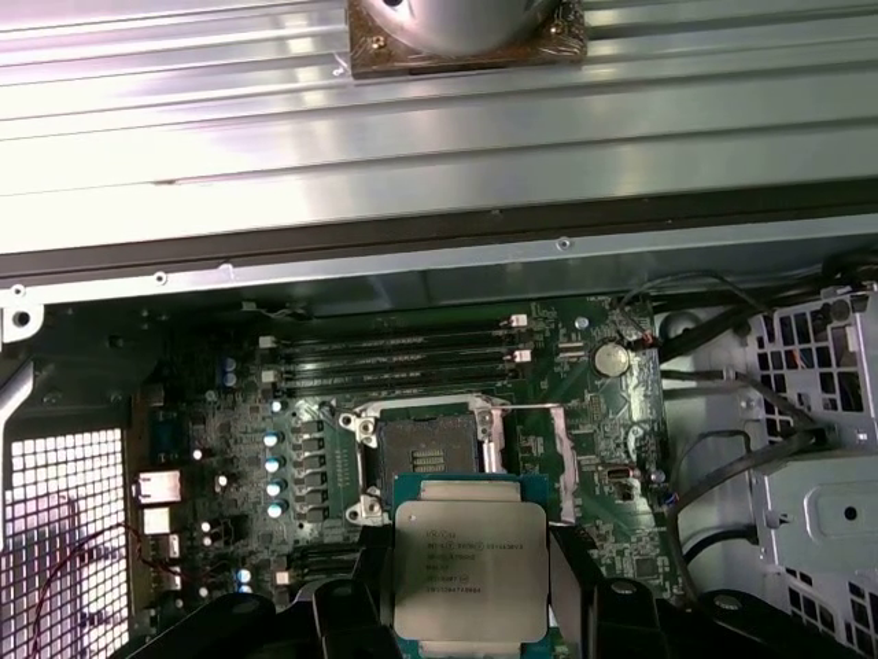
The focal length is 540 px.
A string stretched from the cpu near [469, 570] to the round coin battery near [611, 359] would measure 205mm.
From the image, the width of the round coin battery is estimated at 24mm.
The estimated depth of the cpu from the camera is 146mm.
